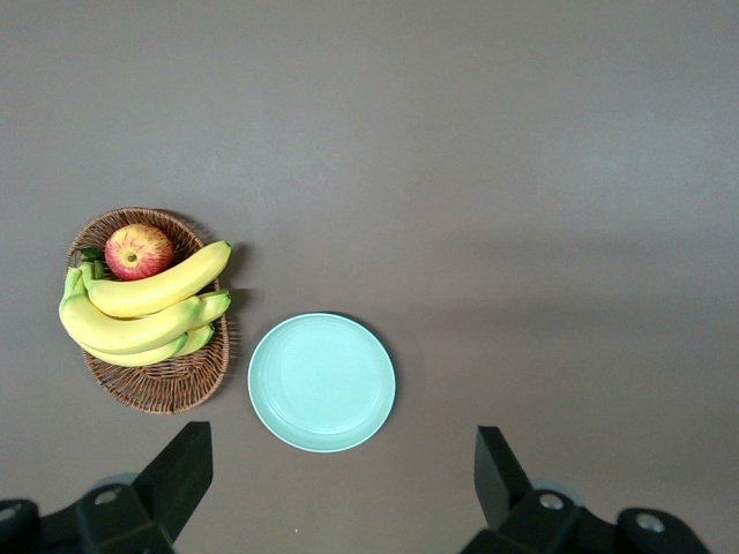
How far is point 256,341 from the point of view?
61.8cm

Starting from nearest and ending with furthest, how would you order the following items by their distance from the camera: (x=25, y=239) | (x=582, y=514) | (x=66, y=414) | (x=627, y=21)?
1. (x=582, y=514)
2. (x=627, y=21)
3. (x=25, y=239)
4. (x=66, y=414)

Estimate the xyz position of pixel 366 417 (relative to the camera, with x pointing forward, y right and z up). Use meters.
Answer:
(0.617, -0.009, -0.187)

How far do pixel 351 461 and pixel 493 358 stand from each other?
0.251m

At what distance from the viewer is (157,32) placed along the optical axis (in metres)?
0.552

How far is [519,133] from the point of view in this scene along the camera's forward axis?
0.554m

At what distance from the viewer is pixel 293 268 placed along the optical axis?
0.597 metres

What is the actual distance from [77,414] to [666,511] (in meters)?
0.864

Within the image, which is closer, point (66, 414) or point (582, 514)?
point (582, 514)

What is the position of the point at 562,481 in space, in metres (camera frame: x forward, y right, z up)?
(0.632, 0.270, -0.284)

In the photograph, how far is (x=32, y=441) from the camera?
0.664 metres

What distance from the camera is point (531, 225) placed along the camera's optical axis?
573mm

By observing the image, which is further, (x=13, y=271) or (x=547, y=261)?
(x=13, y=271)

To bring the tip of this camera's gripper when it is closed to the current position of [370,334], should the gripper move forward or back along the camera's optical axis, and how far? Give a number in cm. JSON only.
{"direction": "forward", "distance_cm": 42.4}

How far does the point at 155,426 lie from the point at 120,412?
5.4 cm

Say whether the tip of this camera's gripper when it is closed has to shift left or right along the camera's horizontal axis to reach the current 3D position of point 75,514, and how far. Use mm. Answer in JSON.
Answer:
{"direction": "left", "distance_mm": 57}

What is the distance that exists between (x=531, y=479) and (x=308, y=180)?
0.518 m

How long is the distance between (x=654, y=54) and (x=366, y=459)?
2.105 ft

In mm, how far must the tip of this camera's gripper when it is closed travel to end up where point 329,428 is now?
488

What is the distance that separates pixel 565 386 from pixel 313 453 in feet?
1.198

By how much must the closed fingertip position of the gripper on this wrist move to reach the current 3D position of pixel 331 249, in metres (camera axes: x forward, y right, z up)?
(0.426, -0.044, 0.105)

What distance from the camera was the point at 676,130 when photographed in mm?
546

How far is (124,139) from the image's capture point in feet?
1.892

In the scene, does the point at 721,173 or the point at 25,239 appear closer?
the point at 721,173

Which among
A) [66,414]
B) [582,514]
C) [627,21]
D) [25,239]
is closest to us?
[582,514]

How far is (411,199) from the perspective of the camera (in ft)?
1.884

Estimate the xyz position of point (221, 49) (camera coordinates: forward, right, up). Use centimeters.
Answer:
(55.2, -18.9, 29.0)
